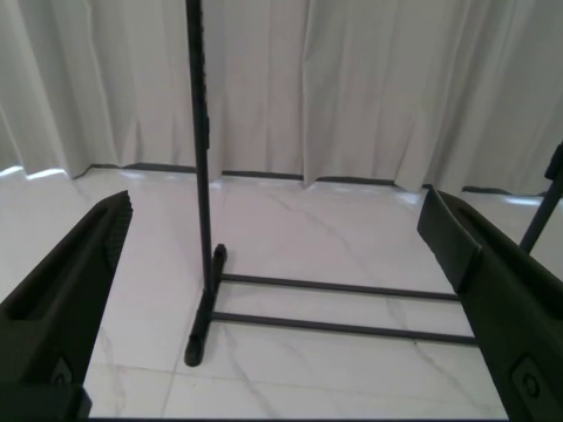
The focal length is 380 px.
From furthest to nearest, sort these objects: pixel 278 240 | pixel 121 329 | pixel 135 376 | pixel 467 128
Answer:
pixel 467 128 > pixel 278 240 > pixel 121 329 > pixel 135 376

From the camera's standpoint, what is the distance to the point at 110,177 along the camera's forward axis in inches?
59.77

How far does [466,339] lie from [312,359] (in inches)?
15.07

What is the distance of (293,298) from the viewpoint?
1060mm

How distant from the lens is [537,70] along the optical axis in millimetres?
1320

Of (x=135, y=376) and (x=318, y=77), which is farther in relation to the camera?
(x=318, y=77)

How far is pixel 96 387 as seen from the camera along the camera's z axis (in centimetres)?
78.7

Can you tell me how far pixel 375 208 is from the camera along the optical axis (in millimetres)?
1466

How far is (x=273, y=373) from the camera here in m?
0.863

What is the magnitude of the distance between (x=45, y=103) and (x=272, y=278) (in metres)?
1.044

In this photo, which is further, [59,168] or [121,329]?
[59,168]

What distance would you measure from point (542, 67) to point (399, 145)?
49.4 cm

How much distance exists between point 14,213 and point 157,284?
0.659 metres

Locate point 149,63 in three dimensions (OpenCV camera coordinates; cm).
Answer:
(-48.2, -54.0, 135.7)

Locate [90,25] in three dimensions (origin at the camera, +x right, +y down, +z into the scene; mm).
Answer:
(-668, -654, 1278)

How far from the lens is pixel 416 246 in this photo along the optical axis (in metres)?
1.286

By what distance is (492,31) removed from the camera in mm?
1261

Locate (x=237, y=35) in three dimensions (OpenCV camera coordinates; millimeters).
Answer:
(-153, -609, 1315)

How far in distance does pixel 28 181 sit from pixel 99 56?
575 millimetres

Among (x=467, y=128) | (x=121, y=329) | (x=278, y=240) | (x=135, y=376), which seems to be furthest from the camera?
(x=467, y=128)

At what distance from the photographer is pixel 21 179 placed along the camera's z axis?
1.444 meters

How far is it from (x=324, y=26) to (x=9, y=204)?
1282mm

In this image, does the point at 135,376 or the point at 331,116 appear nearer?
the point at 135,376
